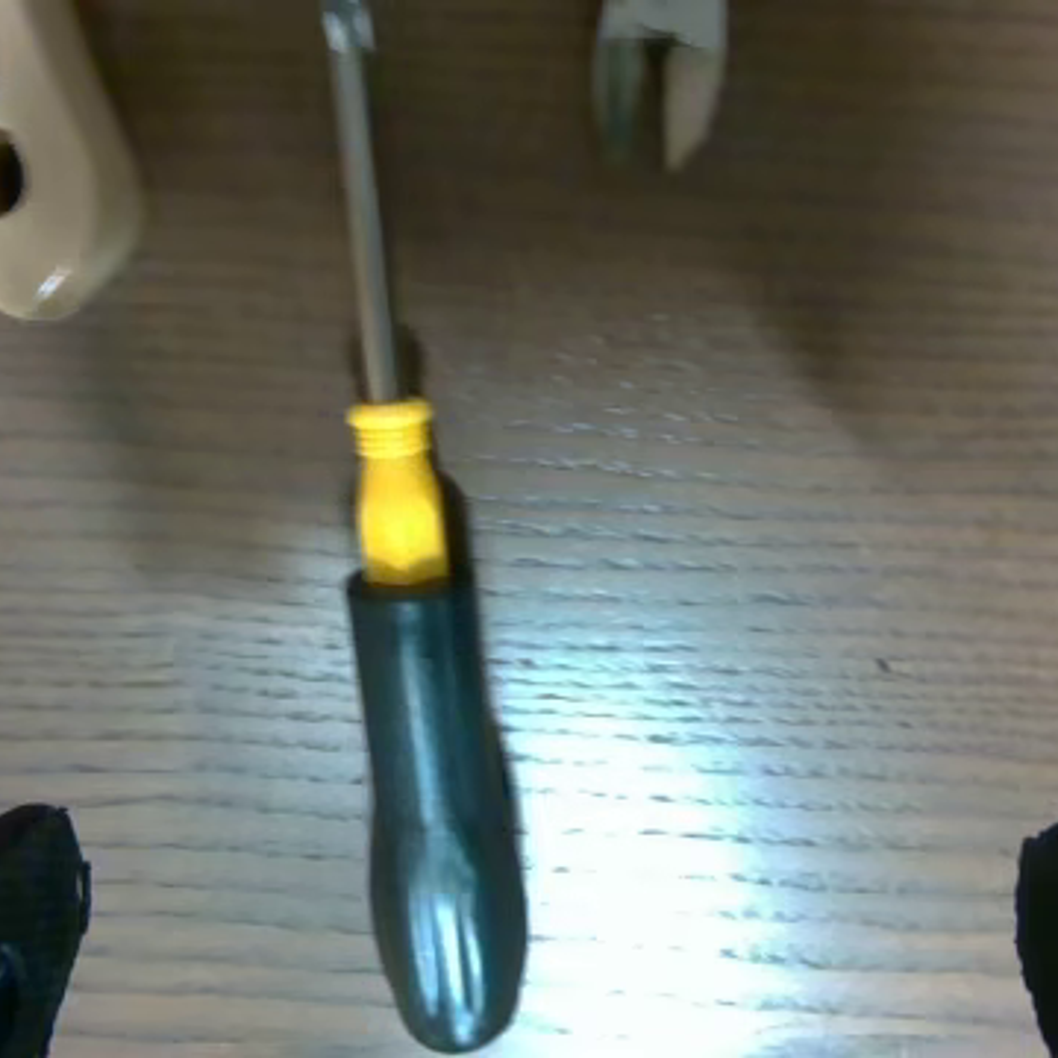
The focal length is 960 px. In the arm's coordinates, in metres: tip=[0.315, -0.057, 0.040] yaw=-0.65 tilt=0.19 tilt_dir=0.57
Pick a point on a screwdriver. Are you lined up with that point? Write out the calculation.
Screwdriver: pixel (448, 871)
Spot straight below the gripper: (527, 655)
Offset right in the image ~ -0.012 m
Offset up in the image ~ -0.025 m
Image right, in the arm's axes = (cos(yaw), sin(yaw)) = (cos(-0.65), sin(-0.65)) = (0.796, -0.605)
Image up, in the arm's axes = (-sin(yaw), cos(yaw)) = (0.605, 0.796)
Move = offset right * image right + offset up * image up = -0.012 * (0.796, -0.605) + (-0.025) * (0.605, 0.796) = (-0.025, -0.013) m
Goal = tip + move = (0.315, -0.057) + (-0.025, -0.013) = (0.290, -0.070) m
Distance to move = sqrt((-0.025)**2 + (-0.013)**2) = 0.028 m
Lined up (within 0.02 m)? 0.028 >= 0.02, so no
